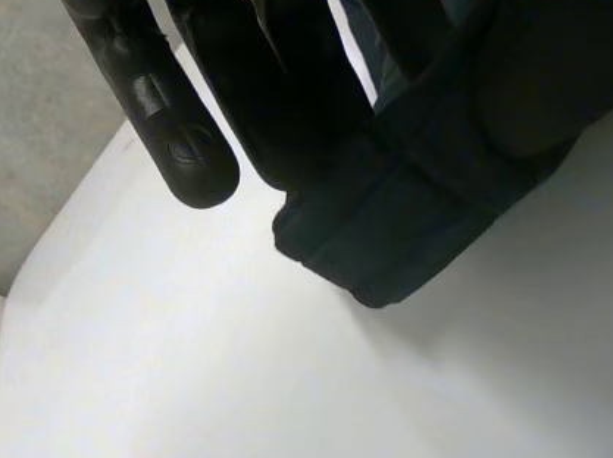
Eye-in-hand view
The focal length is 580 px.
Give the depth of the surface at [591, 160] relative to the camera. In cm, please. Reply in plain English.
The surface at [591, 160] appears at a camera distance of 14.4 cm.
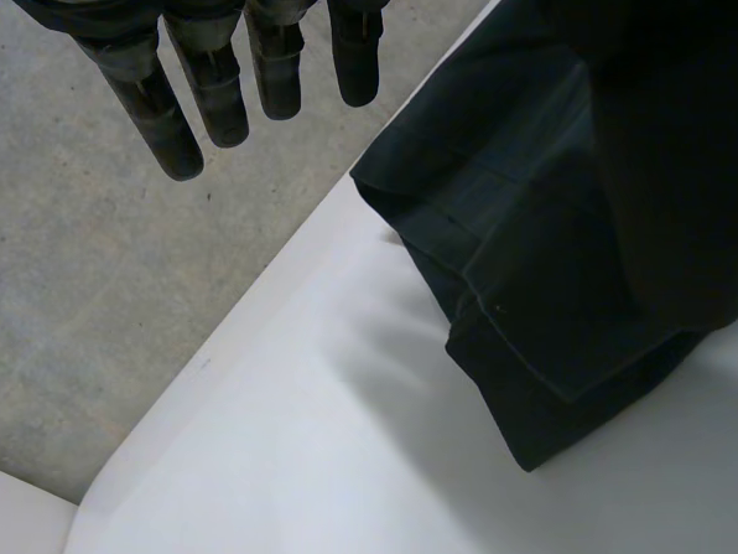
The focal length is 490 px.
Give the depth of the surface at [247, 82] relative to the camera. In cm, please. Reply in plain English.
The surface at [247, 82] appears at a camera distance of 52.4 cm.
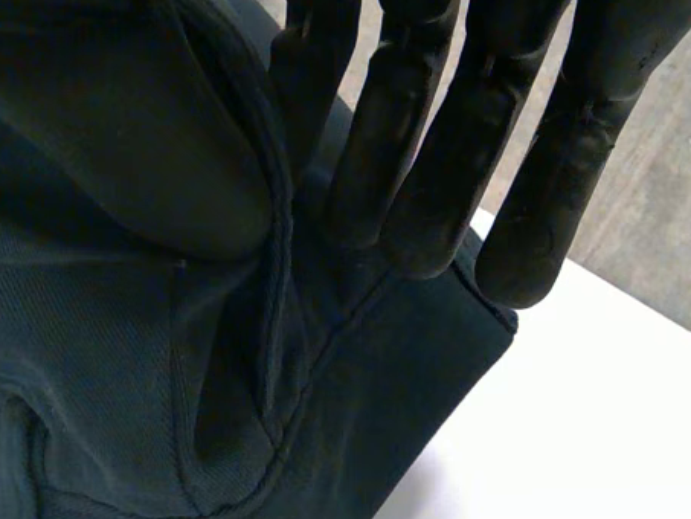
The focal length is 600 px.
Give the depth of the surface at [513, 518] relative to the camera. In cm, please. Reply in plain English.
The surface at [513, 518] appears at a camera distance of 24.3 cm.
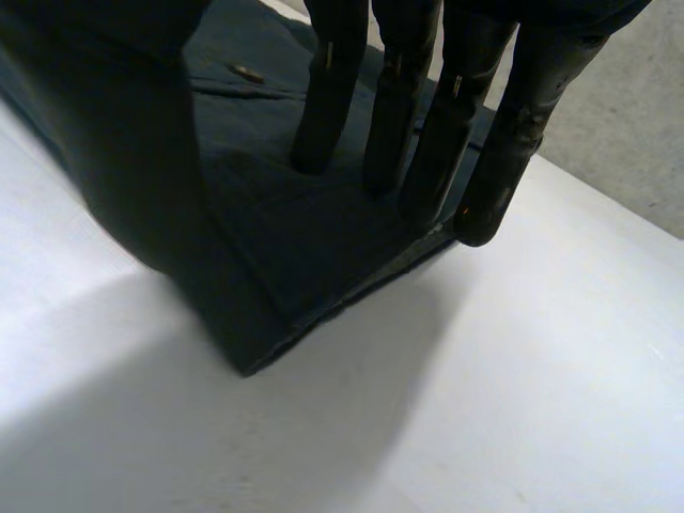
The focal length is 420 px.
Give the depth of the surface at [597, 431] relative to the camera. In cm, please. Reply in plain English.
The surface at [597, 431] appears at a camera distance of 15.7 cm.
